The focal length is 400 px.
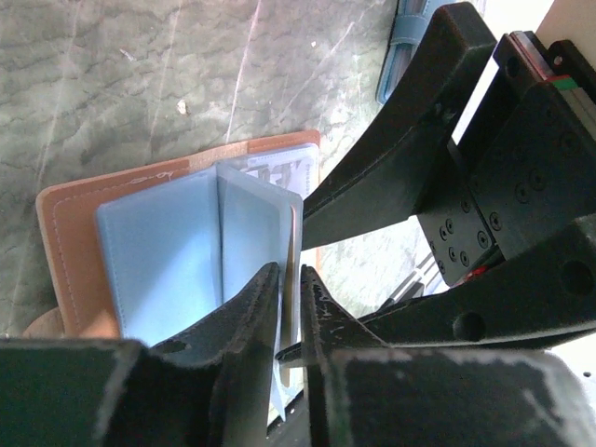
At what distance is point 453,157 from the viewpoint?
0.15 m

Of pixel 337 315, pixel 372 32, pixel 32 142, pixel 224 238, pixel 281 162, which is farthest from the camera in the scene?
pixel 372 32

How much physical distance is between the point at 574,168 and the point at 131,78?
0.14m

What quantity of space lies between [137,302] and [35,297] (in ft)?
0.11

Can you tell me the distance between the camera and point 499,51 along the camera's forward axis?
120 mm

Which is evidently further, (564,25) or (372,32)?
(372,32)

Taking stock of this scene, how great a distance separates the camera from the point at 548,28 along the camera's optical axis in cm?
11.3

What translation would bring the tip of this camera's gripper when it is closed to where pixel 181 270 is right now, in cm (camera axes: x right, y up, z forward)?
(-4.6, -0.2, 2.2)

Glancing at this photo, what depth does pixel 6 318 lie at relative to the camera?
12.9cm

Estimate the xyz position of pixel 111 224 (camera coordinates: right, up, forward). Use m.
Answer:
(-0.066, -0.001, 0.142)

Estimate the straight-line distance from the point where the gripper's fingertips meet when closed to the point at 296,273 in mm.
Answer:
6

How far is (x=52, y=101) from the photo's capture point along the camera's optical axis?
0.12 meters

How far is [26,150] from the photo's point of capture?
4.82 inches

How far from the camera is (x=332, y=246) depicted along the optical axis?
303mm

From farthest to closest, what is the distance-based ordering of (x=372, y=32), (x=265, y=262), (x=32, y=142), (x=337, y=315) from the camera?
(x=372, y=32) → (x=265, y=262) → (x=32, y=142) → (x=337, y=315)

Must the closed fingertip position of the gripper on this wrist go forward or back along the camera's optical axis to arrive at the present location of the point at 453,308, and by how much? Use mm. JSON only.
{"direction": "back", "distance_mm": 35}

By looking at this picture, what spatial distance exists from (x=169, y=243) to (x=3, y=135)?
66 millimetres

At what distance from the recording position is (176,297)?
17.3 centimetres

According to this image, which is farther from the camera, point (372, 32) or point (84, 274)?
point (372, 32)

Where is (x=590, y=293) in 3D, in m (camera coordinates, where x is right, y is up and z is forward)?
(0.061, -0.015, 0.082)

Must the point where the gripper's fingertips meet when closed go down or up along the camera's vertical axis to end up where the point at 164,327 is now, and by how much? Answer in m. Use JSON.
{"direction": "down", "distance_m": 0.026}

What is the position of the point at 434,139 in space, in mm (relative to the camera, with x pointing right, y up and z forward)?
(47, 29, 137)

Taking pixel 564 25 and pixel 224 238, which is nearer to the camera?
pixel 564 25

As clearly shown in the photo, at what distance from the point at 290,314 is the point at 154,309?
5.9cm

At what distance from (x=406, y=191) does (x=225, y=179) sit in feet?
0.25

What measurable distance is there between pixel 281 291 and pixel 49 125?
0.09 metres

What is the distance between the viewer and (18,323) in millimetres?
132
